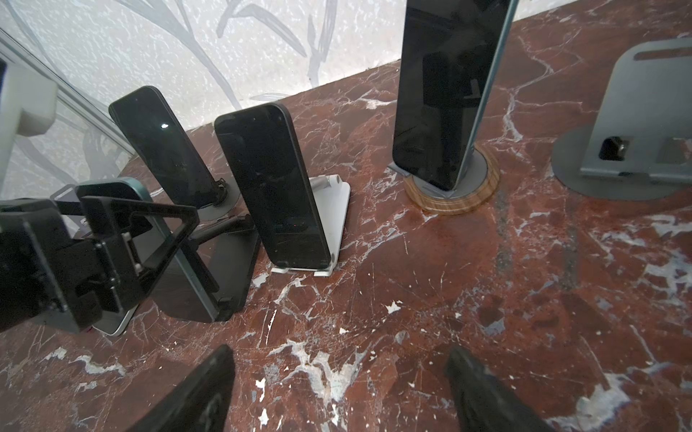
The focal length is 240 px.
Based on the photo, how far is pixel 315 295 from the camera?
252 millimetres

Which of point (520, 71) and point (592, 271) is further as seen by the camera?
point (520, 71)

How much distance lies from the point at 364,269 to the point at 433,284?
6.6 cm

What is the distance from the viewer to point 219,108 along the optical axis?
0.597 meters

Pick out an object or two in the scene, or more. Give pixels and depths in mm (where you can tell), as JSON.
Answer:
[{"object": "teal-edged phone", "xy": [179, 292]}, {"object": "white stand", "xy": [337, 213], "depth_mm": 283}, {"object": "tabletop", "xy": [487, 280], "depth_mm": 202}]

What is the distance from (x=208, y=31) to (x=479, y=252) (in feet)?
1.891

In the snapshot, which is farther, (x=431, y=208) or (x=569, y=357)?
(x=431, y=208)

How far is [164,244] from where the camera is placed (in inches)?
7.93

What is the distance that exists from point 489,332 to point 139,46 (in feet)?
2.423

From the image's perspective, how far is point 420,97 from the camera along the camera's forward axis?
191 mm

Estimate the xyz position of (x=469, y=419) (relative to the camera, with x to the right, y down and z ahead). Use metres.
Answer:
(0.043, 0.062, 0.079)

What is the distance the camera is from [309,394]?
20.6 centimetres

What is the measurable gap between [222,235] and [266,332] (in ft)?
0.511

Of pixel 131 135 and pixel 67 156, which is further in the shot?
pixel 67 156

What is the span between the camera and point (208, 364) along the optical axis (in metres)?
0.081

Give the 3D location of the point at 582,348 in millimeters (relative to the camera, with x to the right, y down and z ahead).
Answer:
(163, 81, 161)

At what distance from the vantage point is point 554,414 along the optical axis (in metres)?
0.150

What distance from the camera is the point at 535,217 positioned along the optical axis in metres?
0.213
